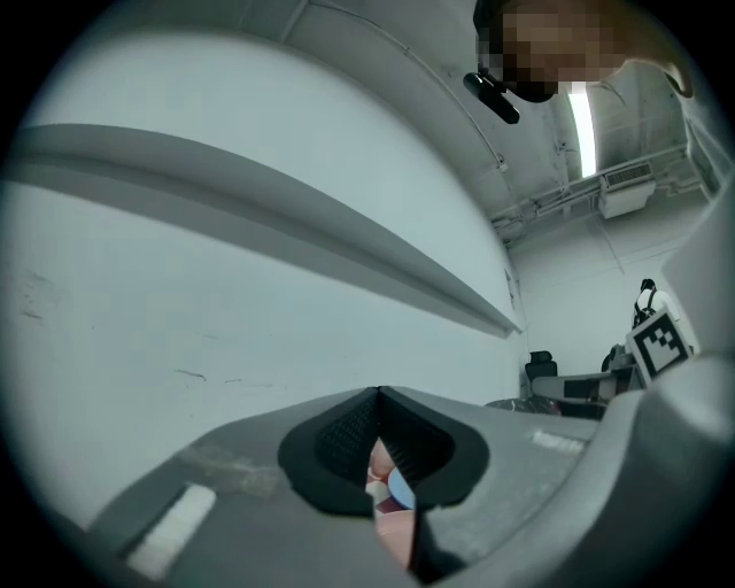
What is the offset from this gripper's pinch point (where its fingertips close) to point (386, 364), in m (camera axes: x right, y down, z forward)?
(0.049, 0.198, 0.505)

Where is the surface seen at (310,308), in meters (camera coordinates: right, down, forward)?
(-0.178, 0.034, 0.495)

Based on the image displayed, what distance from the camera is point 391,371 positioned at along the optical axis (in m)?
0.621

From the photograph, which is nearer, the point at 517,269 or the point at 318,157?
the point at 318,157

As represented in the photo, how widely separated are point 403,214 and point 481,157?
1.809m

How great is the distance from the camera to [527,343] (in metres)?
2.140

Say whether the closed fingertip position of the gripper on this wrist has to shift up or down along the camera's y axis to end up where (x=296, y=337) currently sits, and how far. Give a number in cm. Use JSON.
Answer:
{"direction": "down", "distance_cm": 5.8}

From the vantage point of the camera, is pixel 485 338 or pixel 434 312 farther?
pixel 485 338

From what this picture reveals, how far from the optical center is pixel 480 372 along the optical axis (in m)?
1.138

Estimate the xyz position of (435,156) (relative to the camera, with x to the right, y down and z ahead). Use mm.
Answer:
(597, -1296, 1283)

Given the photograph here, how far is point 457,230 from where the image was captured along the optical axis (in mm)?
992

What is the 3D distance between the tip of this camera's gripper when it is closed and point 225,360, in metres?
0.424

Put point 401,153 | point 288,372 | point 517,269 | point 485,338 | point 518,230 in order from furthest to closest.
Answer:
point 517,269
point 518,230
point 485,338
point 401,153
point 288,372

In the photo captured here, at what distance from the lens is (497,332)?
1.615 m

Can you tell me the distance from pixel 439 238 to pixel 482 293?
53.5 centimetres

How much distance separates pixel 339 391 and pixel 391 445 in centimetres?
45.4

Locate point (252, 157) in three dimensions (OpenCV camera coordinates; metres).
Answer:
(-0.285, -0.335, 0.299)

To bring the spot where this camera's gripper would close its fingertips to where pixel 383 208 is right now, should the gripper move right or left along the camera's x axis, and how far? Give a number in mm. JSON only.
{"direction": "right", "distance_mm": 33}

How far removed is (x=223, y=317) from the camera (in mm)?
345

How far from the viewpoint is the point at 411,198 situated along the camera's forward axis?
705 mm

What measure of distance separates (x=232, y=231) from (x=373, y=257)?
507mm

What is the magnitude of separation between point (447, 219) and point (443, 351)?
755 millimetres

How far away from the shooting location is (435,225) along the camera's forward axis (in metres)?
0.789

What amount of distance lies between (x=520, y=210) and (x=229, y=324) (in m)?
3.202

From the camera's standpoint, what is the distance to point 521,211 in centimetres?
188.2

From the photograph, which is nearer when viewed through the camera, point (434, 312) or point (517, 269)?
point (434, 312)

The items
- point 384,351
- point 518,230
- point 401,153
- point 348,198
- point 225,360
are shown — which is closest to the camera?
point 225,360
